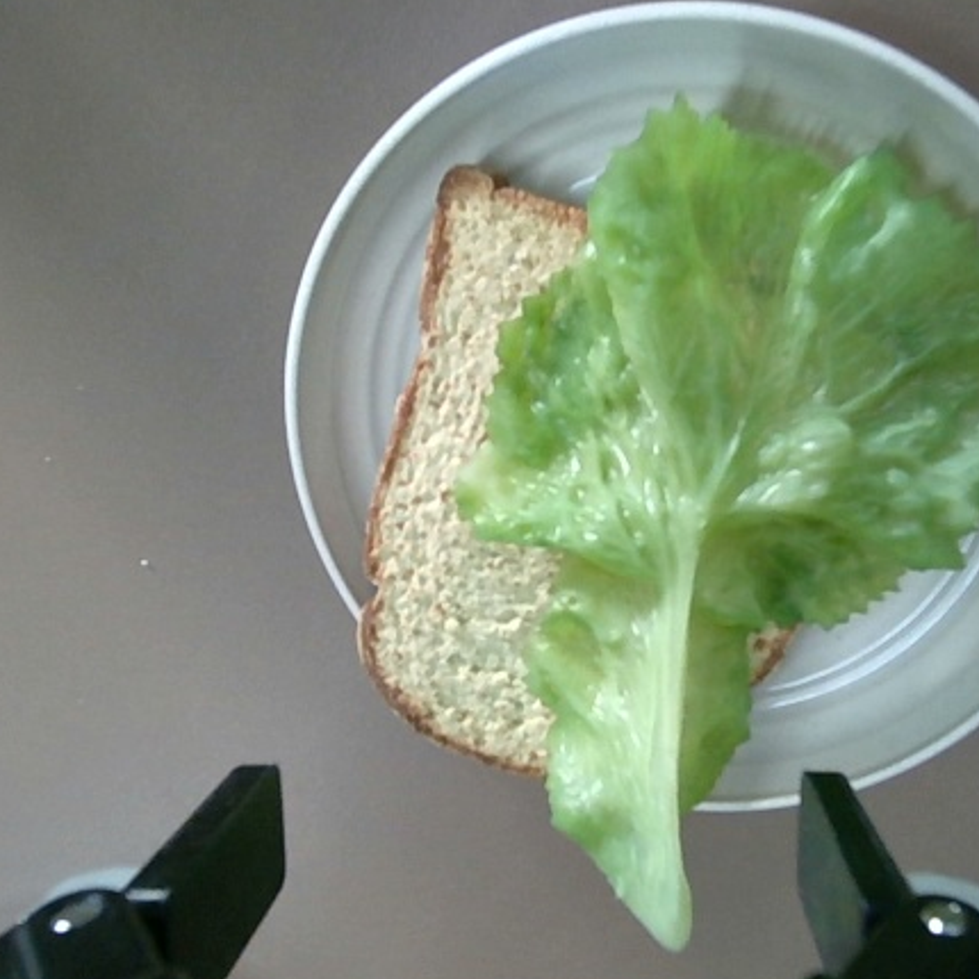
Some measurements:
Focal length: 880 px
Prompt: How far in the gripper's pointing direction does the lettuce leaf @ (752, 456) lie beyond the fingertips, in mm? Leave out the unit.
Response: 28

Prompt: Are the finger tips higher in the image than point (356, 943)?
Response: yes

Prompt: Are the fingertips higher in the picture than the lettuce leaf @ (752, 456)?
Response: no

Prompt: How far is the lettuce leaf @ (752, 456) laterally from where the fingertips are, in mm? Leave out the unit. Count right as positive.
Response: 41

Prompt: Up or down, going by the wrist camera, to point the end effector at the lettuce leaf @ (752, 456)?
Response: up

